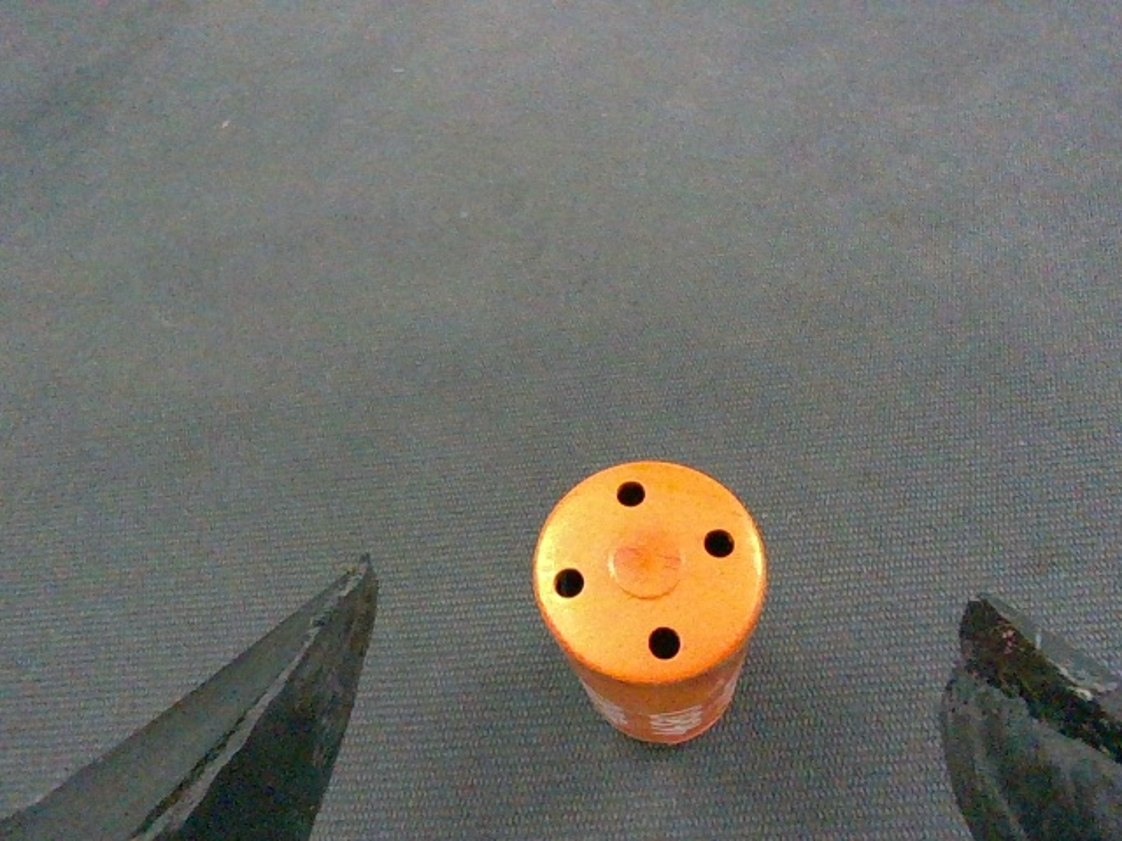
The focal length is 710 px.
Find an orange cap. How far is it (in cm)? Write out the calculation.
Position in the image: (649, 559)
Endpoints: (535, 560), (751, 632)
Apparent span = √((751 - 535)² + (632 - 560)²) = 228 px
Physical span ≈ 4.2 cm
Distance = focal length · physical span / apparent span = 710 · 4.2 / 228 = 13.1 cm
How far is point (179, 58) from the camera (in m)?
0.469
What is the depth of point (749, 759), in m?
0.187
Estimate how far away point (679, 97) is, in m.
0.369
